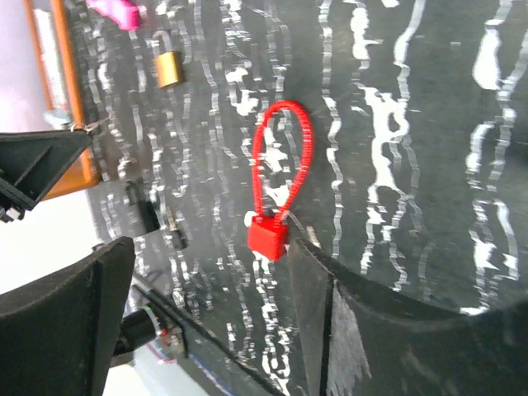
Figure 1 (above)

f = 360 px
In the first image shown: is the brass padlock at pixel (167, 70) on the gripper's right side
no
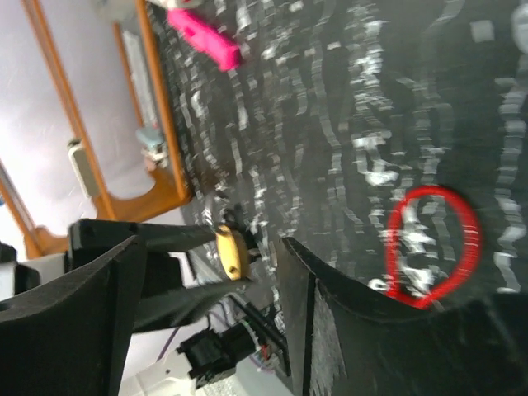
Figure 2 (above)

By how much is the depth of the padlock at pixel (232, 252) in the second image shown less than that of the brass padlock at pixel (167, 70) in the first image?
115 mm
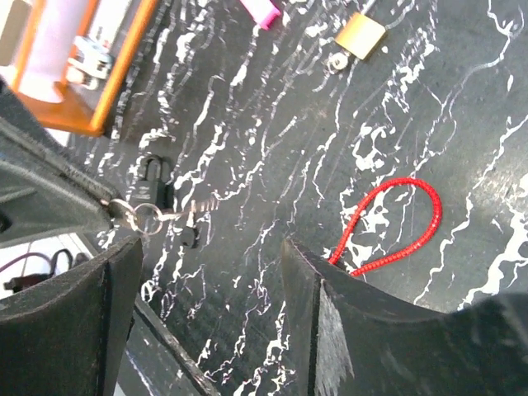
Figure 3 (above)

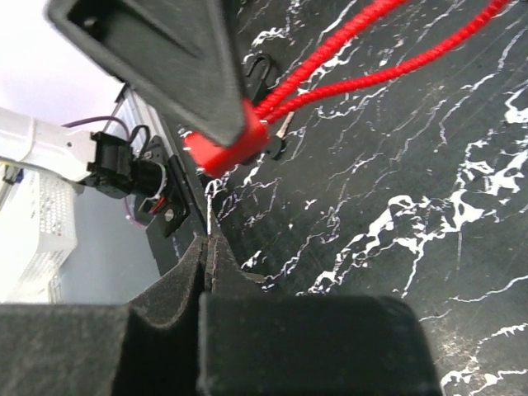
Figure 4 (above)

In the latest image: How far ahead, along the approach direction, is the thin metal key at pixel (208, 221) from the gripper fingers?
221 mm
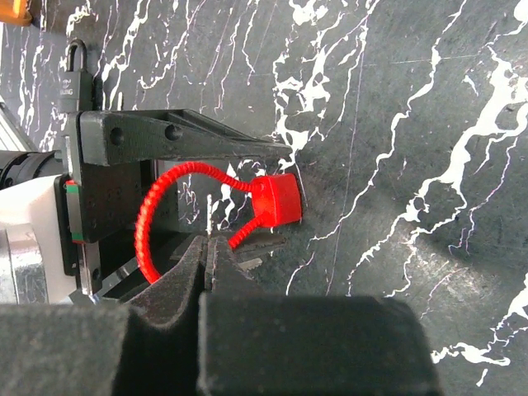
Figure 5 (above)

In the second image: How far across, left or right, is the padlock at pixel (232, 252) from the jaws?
12 mm right
